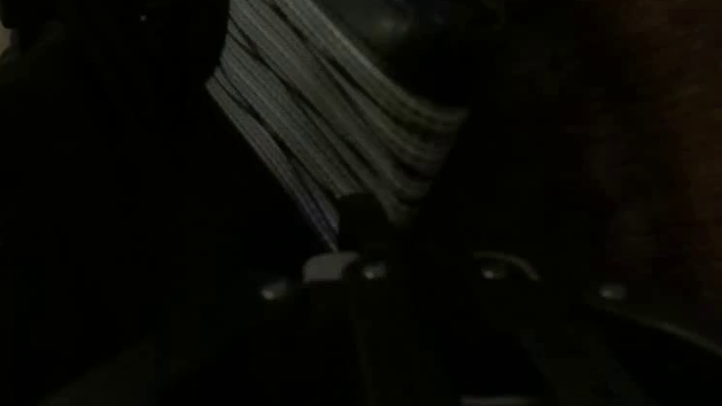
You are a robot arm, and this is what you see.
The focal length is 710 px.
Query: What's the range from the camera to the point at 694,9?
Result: about 165 mm
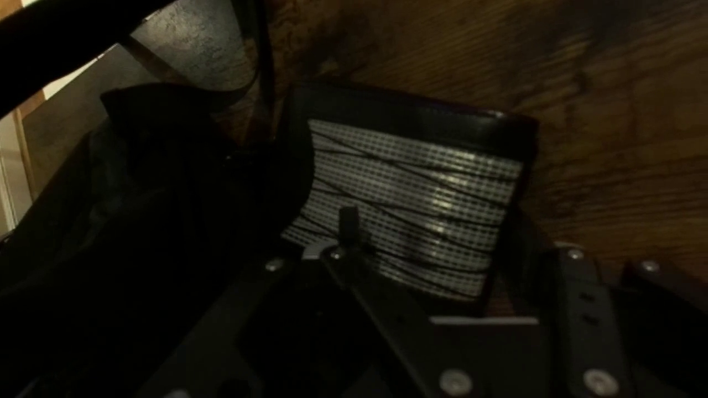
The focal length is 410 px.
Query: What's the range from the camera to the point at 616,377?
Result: about 70 mm
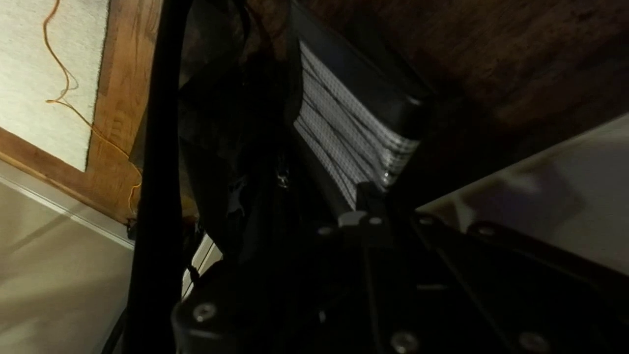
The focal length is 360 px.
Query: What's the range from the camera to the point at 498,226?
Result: about 122 mm
